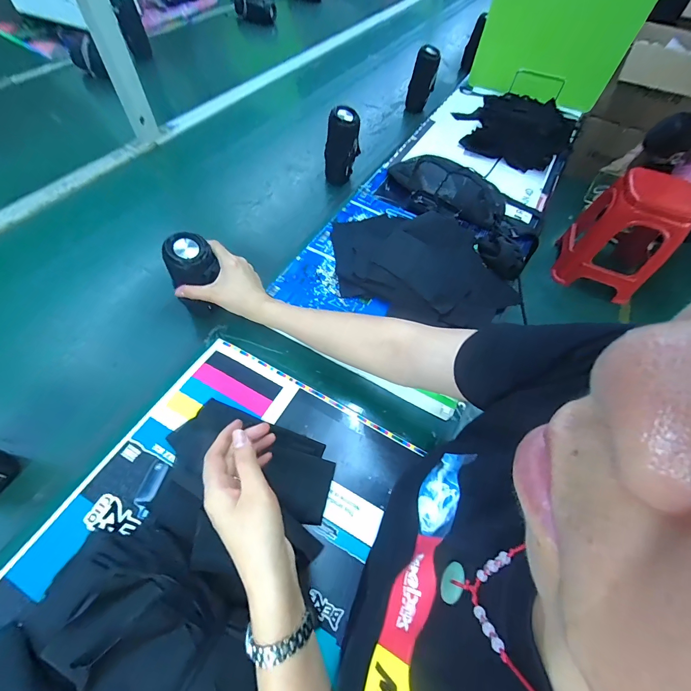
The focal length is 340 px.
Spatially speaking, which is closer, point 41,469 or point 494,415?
point 494,415

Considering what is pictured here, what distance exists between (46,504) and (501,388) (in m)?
0.546

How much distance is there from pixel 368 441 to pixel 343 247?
366 mm

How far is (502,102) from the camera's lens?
84.3 centimetres

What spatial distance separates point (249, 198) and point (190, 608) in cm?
70.7

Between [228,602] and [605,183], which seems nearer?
[228,602]

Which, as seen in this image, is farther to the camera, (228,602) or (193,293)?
(193,293)

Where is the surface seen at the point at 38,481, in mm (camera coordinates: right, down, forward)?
(-392, 173, 429)

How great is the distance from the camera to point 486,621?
0.168 m

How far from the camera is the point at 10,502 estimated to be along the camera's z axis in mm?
399

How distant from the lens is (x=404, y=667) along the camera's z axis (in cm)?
19.5

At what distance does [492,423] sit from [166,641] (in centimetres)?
33.2

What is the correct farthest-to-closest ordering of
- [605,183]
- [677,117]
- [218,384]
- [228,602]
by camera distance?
[605,183], [677,117], [218,384], [228,602]

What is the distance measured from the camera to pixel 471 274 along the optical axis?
1.888 feet

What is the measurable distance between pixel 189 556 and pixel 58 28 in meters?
1.479

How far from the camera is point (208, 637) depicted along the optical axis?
0.990ft

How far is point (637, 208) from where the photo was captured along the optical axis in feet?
4.019

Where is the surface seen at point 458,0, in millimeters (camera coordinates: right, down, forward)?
(484, -1477, 1437)

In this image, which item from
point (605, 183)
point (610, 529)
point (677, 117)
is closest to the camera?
point (610, 529)

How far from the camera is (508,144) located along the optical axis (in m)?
0.810

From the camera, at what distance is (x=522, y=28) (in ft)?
2.394

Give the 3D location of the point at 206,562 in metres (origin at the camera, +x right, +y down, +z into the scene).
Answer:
(-0.145, 0.226, 0.350)

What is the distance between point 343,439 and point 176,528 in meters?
0.216
